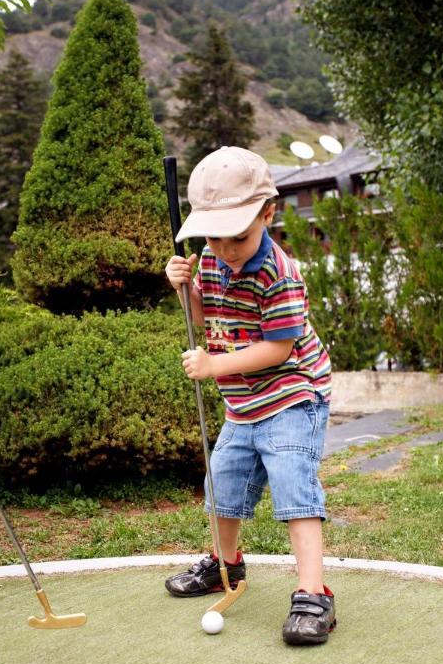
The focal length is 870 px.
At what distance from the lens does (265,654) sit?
2.61 meters

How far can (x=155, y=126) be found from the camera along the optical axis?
244 inches

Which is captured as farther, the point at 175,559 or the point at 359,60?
the point at 359,60

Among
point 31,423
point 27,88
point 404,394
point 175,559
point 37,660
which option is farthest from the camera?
point 27,88

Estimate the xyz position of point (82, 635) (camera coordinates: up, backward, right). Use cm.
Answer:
(-99, -281, -45)

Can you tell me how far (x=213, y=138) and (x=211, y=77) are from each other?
99.9 inches

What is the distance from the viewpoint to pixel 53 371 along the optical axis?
16.9 ft

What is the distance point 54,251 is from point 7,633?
10.6 ft

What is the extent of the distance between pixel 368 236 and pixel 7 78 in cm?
3084

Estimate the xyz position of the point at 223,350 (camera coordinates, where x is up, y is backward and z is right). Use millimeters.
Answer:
(-66, -3080, 7)

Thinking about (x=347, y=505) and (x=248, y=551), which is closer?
(x=248, y=551)

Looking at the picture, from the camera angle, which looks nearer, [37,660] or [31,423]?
[37,660]

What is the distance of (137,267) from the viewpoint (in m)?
5.74

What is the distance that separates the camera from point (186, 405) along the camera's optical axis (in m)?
5.30

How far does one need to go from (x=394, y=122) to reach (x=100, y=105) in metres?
7.24

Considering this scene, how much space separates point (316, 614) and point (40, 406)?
2.81 metres

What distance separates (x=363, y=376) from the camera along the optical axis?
38.1ft

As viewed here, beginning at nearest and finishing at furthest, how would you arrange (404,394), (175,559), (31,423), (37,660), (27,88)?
1. (37,660)
2. (175,559)
3. (31,423)
4. (404,394)
5. (27,88)

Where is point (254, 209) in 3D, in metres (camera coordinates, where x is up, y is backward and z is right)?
(0.39, -2.79, 0.11)

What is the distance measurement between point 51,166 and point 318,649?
409 centimetres

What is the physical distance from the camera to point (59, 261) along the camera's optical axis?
18.8 feet

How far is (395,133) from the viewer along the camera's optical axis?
38.6ft

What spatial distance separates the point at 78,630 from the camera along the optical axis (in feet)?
9.42
